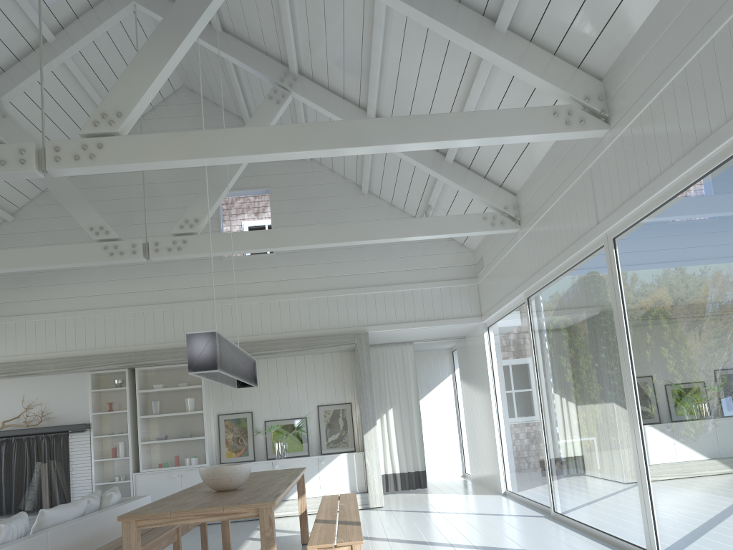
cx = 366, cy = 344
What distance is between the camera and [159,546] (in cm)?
477

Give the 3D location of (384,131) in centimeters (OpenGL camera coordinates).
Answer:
(12, 150, -446)

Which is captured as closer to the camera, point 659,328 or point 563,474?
point 659,328

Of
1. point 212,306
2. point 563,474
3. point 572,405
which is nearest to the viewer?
point 572,405

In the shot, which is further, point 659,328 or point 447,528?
point 447,528

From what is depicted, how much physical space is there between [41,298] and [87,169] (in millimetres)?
5195

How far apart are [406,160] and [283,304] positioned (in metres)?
2.95

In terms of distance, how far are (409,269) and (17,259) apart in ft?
16.2

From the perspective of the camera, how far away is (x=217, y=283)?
895 centimetres

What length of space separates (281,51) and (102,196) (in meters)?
3.81

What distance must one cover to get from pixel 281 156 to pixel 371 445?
5043mm

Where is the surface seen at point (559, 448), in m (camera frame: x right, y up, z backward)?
(1.92, -1.04, -6.29)

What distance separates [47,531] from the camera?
4.69 m

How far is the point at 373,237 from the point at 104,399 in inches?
193

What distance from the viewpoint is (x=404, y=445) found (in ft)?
33.1

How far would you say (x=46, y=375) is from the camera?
8.82m

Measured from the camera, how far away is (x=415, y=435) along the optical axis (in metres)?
10.1

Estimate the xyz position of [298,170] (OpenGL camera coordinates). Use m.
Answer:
(-0.99, 2.53, -9.20)

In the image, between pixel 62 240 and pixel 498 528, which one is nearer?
pixel 498 528

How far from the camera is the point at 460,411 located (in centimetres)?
1194

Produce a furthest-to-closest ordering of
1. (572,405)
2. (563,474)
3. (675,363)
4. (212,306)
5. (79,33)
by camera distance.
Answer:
(212,306) > (79,33) > (563,474) > (572,405) > (675,363)

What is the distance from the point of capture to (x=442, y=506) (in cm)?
816

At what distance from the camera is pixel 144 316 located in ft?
29.1
